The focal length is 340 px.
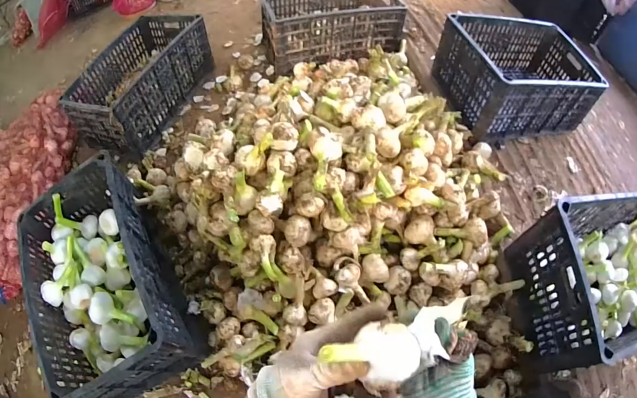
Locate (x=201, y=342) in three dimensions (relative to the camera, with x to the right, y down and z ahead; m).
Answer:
(-0.246, 0.287, 0.618)

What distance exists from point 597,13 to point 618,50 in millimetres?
277

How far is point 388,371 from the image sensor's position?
0.245 metres

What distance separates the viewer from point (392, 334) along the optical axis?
0.257 meters

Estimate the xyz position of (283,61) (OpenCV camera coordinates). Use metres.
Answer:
(-0.121, -0.438, 1.017)

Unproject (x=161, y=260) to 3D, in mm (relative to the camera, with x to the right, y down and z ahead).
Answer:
(-359, 133, 699)

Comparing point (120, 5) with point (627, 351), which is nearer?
point (627, 351)

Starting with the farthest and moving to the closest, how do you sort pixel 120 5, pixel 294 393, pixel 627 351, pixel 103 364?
pixel 120 5, pixel 103 364, pixel 627 351, pixel 294 393

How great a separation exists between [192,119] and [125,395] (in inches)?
30.97

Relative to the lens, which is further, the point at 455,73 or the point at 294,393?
the point at 455,73

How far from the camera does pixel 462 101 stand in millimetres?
828

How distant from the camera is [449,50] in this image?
811mm

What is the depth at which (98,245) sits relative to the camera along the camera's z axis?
61.8cm

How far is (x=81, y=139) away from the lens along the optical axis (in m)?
0.908

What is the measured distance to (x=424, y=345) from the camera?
0.832 feet

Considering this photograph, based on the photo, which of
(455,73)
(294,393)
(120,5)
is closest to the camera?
(294,393)

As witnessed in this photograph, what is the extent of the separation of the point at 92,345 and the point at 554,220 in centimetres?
95.3

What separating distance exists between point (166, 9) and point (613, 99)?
2.169 metres

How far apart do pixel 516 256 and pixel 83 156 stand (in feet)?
4.177

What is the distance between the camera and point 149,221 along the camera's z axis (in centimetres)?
75.9

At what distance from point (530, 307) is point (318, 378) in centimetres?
54.9

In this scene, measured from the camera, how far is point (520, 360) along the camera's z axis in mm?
575

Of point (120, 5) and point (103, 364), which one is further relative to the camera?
point (120, 5)
